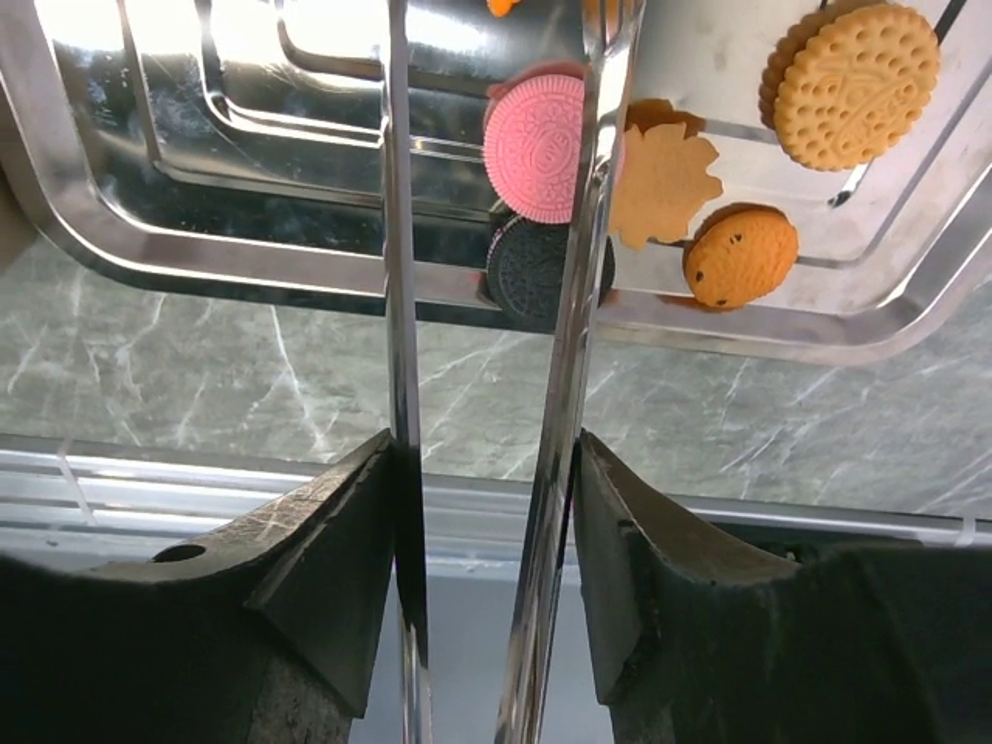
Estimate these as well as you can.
Considering only the image's vertical axis, the way the pink cookie at (535,144) lies from the dark cookie at (527,272) is up.
from the camera's view, the slick steel tray at (93,217) is, relative to the dark cookie at (527,272), on the left.
In the image, the sideways direction toward the pink cookie at (535,144) for the gripper is right.
